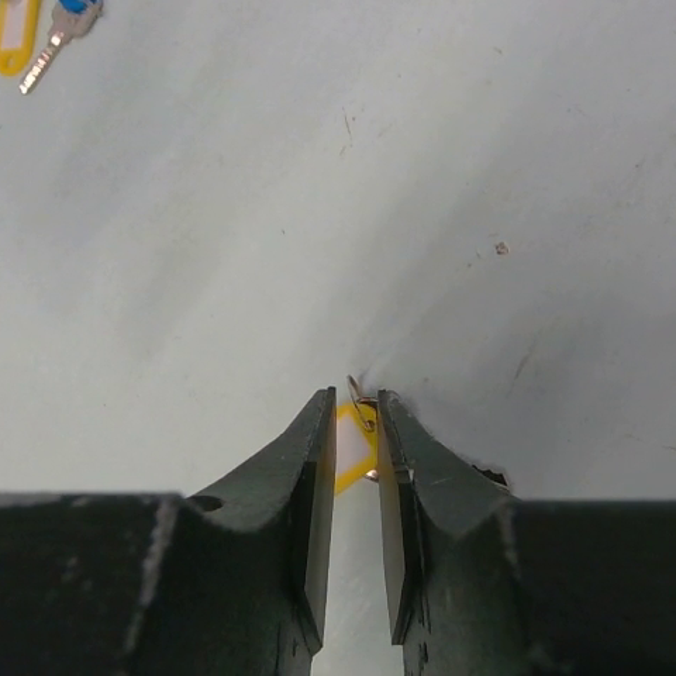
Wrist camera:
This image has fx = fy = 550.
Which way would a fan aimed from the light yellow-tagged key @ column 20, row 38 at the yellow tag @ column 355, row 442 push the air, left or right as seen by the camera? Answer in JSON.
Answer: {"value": "right"}
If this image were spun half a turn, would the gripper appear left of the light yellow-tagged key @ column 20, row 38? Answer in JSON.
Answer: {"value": "yes"}
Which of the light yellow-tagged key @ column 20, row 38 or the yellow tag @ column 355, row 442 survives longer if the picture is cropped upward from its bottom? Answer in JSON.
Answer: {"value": "the light yellow-tagged key"}
